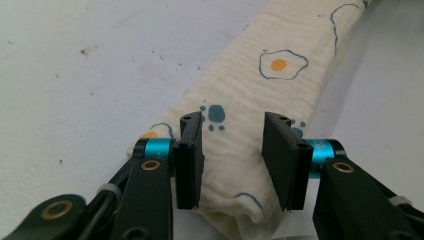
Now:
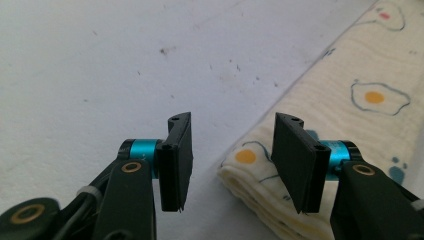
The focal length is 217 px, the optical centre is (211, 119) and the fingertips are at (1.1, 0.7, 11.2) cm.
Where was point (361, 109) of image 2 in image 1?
[266, 78]
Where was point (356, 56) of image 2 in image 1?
[266, 27]
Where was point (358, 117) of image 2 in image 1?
[262, 86]
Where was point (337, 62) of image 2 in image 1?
[248, 36]
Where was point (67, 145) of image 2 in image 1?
out of view
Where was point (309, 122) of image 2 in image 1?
[216, 97]
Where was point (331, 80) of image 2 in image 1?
[240, 53]
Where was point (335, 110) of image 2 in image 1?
[243, 82]
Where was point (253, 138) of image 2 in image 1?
[161, 120]
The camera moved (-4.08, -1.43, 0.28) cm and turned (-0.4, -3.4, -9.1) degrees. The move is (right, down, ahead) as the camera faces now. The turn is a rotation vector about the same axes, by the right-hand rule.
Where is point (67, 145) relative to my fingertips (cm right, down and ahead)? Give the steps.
In image 1: out of view, so can't triangulate
Depth ≈ 11.9 cm
Right of the camera = (x − centre x) × depth / focal length = (67 − 211) × 11.9 / 217 = -7.9 cm
Down from the camera = (y − centre y) × depth / focal length = (145 − 119) × 11.9 / 217 = 1.4 cm
From the fingertips = (right, down, depth) − fingertips = (-7.9, 1.4, 11.9) − (1.1, 0.7, 11.2) = (-9.0, 0.7, 0.7) cm
Between the fingers? no
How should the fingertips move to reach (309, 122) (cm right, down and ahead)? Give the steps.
In image 1: (216, 97)
Lens distortion: small
Without the rotation = (216, 97) rotated by (0.4, 3.4, 9.1) degrees = (232, 97)
Disparity in x = 232 − 309 = -77 px
Pixels from centre = 232 − 211 = 21 px
Depth = (focal length × move right − pixels from centre × move ahead) / disparity = (217 × (-4.08) − 21 × 0.28) / (-77) = (-885.36 − 5.88) / (-77) = -891.24 / (-77) = 11.6 cm
Right of the camera = (x − centre x) × depth / focal length = (309 − 211) × 11.6 / 217 = 5.2 cm
Down from the camera = (y − centre y) × depth / focal length = (122 − 119) × 11.6 / 217 = 0.2 cm
From the fingertips = (right, down, depth) − fingertips = (5.2, 0.2, 11.6) − (1.1, 0.7, 11.2) = (4.1, -0.5, 0.4) cm
Between the fingers? maybe
